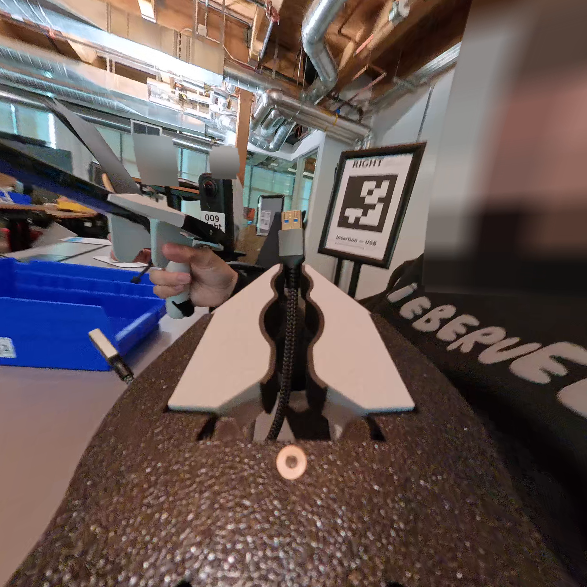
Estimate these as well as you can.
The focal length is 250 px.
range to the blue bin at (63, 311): 31 cm
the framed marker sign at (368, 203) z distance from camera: 68 cm
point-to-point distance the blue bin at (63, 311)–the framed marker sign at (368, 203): 68 cm
